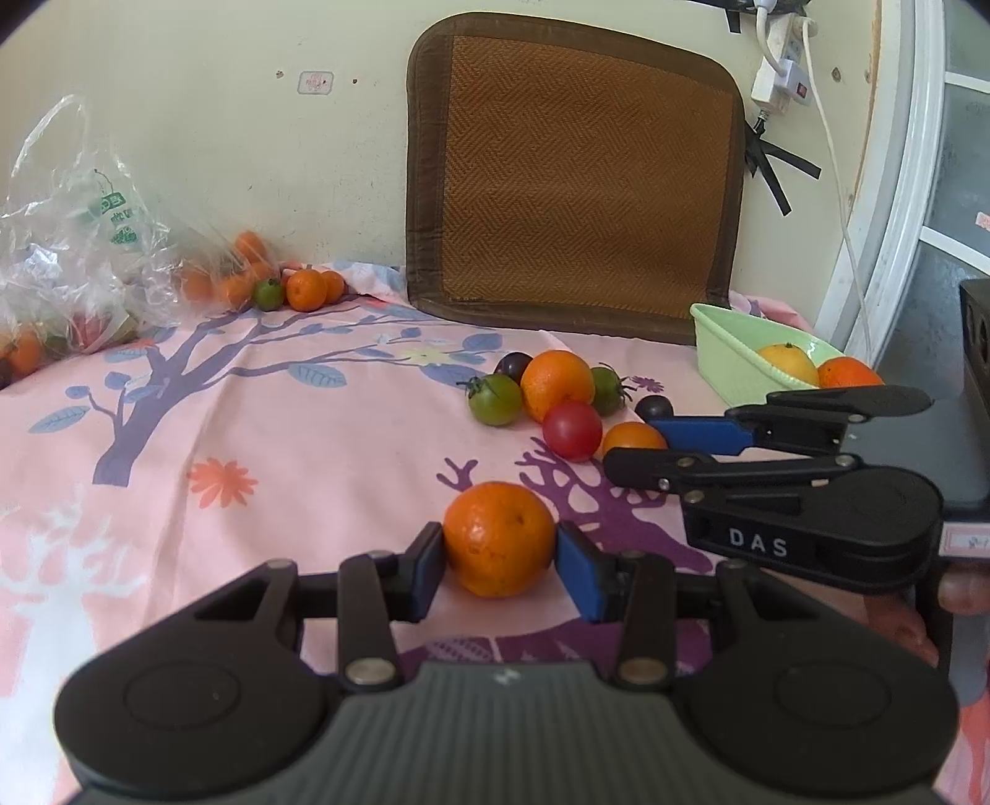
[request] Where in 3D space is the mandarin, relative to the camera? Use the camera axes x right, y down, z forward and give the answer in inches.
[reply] (-0.1, 1.3, 5.2)
